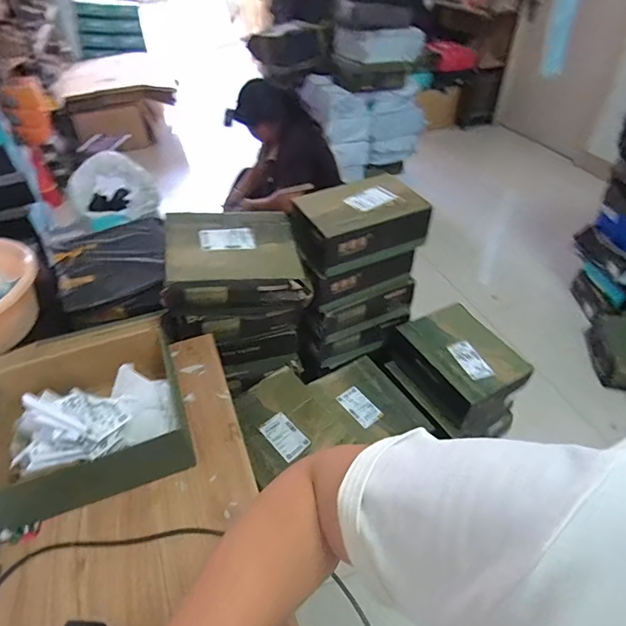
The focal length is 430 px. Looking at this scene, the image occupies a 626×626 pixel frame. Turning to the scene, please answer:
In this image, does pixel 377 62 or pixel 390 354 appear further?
pixel 377 62

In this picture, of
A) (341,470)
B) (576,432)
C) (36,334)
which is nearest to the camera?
(341,470)

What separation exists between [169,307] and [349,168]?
1826 millimetres

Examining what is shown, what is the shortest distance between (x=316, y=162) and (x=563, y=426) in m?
1.57

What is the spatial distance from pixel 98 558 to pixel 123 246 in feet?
3.30

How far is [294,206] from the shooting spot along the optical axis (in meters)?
1.13

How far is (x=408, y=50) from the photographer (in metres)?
2.19

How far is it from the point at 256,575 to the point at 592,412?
1.89m

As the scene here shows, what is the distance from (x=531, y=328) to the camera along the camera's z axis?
6.444ft

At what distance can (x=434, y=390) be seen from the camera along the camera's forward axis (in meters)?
1.24

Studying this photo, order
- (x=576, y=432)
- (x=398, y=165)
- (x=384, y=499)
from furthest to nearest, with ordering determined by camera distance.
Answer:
(x=398, y=165) > (x=576, y=432) > (x=384, y=499)

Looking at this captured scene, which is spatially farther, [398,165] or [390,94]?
[398,165]

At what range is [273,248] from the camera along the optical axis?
106.3 centimetres

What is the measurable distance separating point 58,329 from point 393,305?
0.99 meters

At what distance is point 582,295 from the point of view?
207.2 cm

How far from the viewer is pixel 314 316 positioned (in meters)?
1.21

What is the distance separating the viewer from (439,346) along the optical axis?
1298mm

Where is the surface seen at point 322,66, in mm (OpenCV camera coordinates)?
(46, -1257, 2227)

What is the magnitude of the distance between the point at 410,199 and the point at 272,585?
3.420 ft

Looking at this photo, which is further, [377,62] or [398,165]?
[398,165]

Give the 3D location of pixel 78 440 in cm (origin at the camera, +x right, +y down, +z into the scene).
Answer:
(-35.3, 19.1, 62.7)

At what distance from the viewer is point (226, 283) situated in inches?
38.49

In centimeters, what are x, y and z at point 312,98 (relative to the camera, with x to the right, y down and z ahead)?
(-0.7, -117.6, 238.2)
